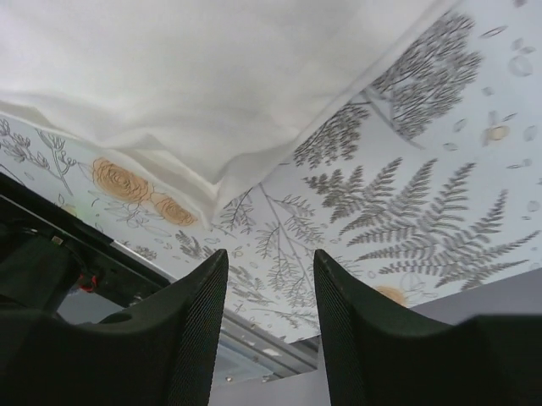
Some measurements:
Along the viewing direction, how far away is point (349, 44)?
[A] 3 centimetres
[B] 14 centimetres
[C] 5 centimetres
[D] 8 centimetres
=> B
Would point (84, 55) be more than 7 centimetres from the camera in this shot?
[A] Yes
[B] No
=> A
For this image, determine the depth of point (499, 188).
[A] 33 centimetres
[B] 18 centimetres
=> B
whats closer to the camera point (332, 129) or point (55, 180)
[A] point (332, 129)
[B] point (55, 180)
=> A
Kindly provide the distance between point (349, 44) and point (499, 188).
[A] 21 centimetres
[B] 7 centimetres
[C] 12 centimetres
=> C
Distance of point (437, 124) from the lens?
[A] 8 centimetres
[B] 16 centimetres
=> B
Is point (477, 145) in excess of 39 centimetres from the lens?
[A] Yes
[B] No
=> B
